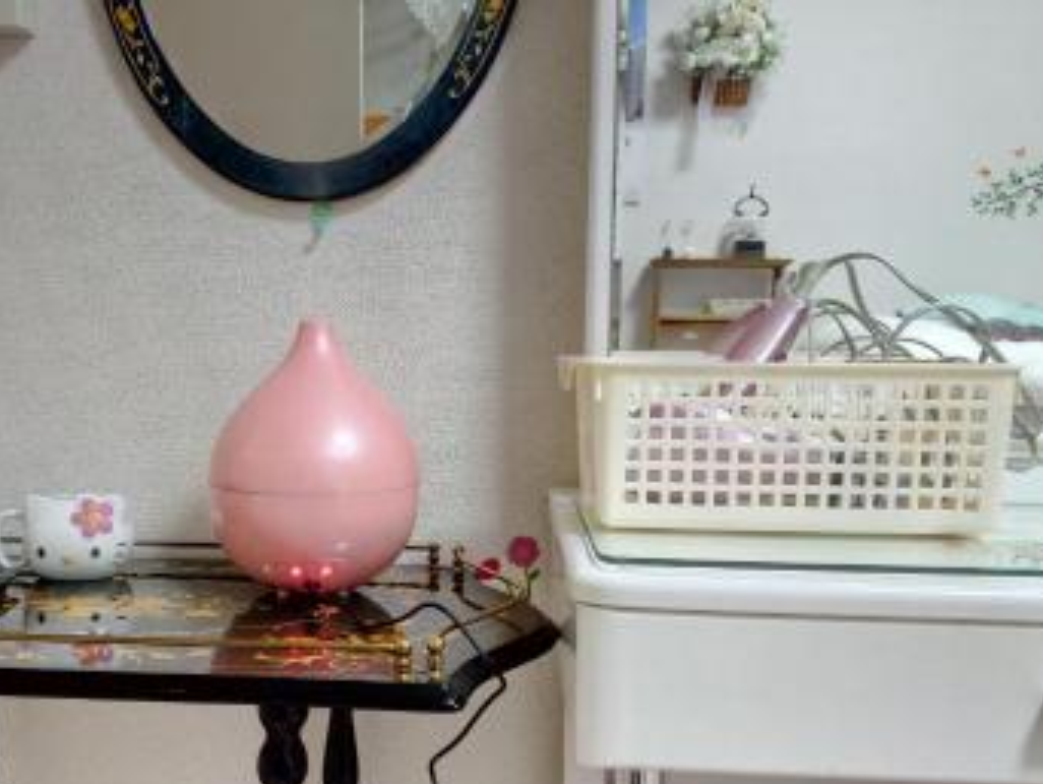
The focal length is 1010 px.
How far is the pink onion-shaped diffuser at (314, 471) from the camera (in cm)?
82.0
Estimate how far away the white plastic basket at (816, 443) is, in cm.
74.8
